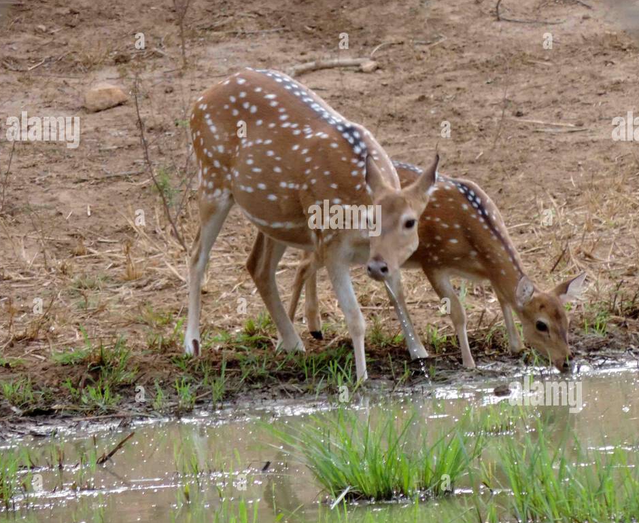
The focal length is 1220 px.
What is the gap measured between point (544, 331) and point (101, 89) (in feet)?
22.7

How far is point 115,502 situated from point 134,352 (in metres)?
2.95

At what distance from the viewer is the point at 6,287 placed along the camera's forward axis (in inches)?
394

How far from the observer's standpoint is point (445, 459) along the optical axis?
18.0ft

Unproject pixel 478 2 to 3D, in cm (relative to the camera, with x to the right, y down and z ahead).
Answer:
(196, -320, 1497)

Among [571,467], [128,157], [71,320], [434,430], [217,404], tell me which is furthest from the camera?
[128,157]

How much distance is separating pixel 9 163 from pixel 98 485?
6.25 metres

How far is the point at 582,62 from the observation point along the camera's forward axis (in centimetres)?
1353

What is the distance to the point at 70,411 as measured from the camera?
25.5 ft

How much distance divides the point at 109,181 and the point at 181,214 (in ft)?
4.01

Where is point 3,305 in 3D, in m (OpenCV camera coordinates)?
(-2.48, 0.35, 9.65)

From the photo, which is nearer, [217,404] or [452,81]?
[217,404]

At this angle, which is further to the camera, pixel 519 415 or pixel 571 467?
pixel 519 415

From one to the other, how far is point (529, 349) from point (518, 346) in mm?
93

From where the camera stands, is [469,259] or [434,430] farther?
[469,259]

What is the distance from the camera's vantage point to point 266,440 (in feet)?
22.7

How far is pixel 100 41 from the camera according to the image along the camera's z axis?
14948mm

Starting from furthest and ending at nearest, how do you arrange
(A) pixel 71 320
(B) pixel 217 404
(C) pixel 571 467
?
(A) pixel 71 320 > (B) pixel 217 404 > (C) pixel 571 467

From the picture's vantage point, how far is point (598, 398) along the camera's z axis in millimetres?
7213

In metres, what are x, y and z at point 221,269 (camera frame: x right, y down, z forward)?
(-0.83, 0.07, 10.34)

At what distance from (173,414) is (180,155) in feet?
17.3

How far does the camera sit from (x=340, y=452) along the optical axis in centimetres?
568

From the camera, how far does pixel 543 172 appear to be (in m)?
11.5
